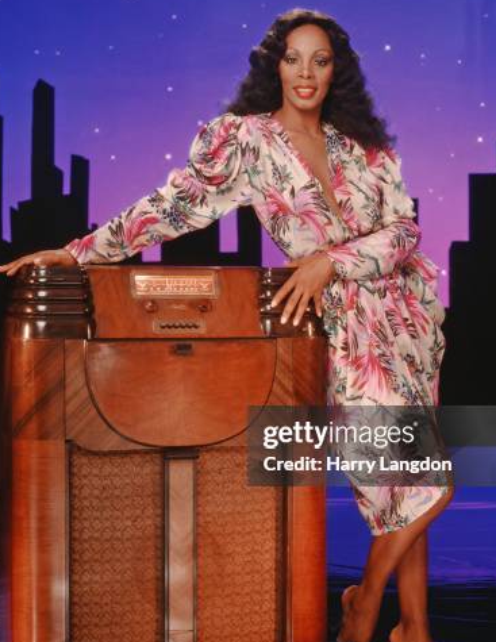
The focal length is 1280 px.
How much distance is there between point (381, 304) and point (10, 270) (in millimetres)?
792

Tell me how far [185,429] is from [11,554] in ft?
1.32

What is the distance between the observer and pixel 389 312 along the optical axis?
2.78m

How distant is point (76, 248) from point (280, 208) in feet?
1.45

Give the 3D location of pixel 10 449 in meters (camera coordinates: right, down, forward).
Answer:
(-0.45, 0.24, 2.44)

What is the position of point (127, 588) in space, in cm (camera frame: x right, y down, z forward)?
(-23, 51, 245)

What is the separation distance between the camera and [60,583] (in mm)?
2389

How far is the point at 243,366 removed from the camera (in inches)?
98.0

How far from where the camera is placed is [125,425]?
2418 mm

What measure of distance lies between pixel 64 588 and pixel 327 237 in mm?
913

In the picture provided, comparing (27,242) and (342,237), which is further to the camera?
(27,242)

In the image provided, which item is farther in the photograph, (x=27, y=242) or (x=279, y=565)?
(x=27, y=242)

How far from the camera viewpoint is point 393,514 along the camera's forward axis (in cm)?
271

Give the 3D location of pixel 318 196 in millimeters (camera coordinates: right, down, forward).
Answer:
(151, -267, 2751)

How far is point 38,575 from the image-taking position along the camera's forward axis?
2.38 metres

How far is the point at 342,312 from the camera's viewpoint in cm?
270

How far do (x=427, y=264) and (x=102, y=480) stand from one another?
962 mm

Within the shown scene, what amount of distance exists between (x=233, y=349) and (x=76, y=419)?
330 mm

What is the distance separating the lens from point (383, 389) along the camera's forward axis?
2.70m

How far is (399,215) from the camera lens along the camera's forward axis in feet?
9.28

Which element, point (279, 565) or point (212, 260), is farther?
point (212, 260)
